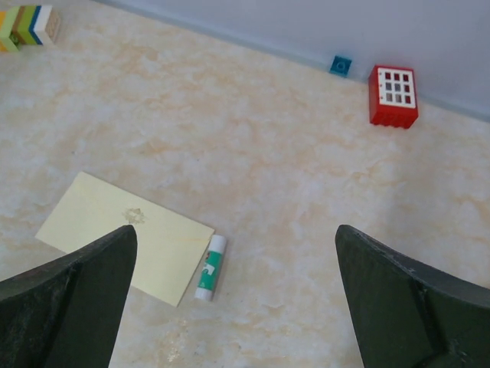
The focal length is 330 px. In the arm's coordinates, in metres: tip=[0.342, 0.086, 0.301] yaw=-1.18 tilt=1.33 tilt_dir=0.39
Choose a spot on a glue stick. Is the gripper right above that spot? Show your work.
Glue stick: at (210, 267)
Where the gripper would land: (236, 307)
Offset right in the picture: about -0.034 m
Offset up in the picture: about 0.045 m
Picture right, in the arm's axes = (cos(yaw), sin(yaw)) = (cos(-1.18), sin(-1.18)) = (0.381, -0.925)
Picture up, in the arm's axes = (-sin(yaw), cos(yaw)) = (0.925, 0.381)
Move = offset right * picture right + offset up * picture up = -0.034 * (0.381, -0.925) + 0.045 * (0.925, 0.381) = (0.029, 0.049) m
Target = tip + move = (0.342, 0.086) + (0.029, 0.049) = (0.371, 0.135) m
Length of the move = sqrt(0.029^2 + 0.049^2) = 0.057 m
Lined up (within 0.02 m)? 0.057 >= 0.02, so no
